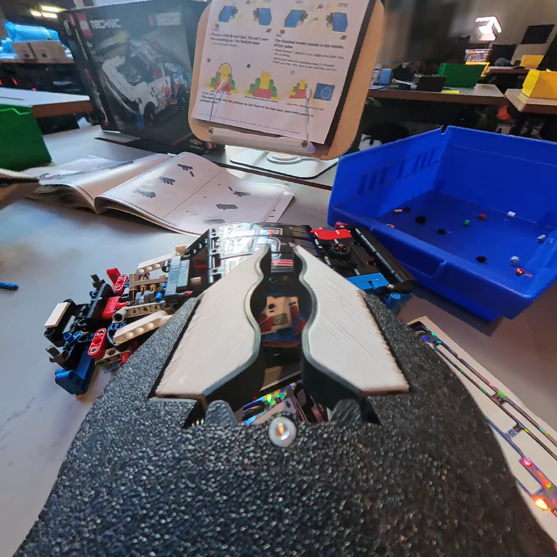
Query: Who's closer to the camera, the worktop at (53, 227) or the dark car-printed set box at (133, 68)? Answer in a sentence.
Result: Comparing how far the worktop at (53, 227) and the dark car-printed set box at (133, 68) are from the camera, the nearer is the worktop.
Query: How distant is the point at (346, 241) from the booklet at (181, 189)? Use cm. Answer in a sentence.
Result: The estimated distance from the point at (346, 241) to the booklet at (181, 189) is 29.7 cm.
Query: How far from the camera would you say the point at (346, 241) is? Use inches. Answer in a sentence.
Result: The distance between the lens and the point at (346, 241) is 9.6 in.
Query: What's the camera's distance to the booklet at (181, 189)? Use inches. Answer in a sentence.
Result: The estimated depth of the booklet at (181, 189) from the camera is 15.9 in.
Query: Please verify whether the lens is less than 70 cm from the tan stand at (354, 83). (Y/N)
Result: Y
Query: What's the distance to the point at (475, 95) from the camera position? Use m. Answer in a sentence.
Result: In this image, the depth of the point at (475, 95) is roughly 1.117 m.
